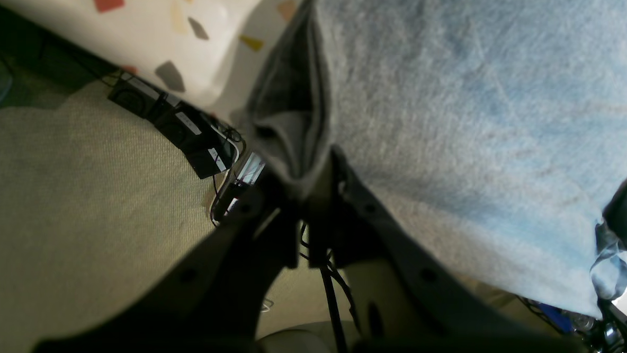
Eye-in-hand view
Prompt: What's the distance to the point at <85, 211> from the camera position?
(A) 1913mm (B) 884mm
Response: B

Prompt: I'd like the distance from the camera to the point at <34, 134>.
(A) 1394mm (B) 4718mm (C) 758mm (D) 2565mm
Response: C

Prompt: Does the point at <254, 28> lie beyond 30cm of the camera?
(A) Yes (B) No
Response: B

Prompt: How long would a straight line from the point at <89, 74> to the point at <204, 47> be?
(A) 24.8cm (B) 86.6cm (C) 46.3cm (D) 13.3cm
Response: B

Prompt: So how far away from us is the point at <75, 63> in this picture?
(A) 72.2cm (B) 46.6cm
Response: A

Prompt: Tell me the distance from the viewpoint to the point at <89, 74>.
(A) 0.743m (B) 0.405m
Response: A

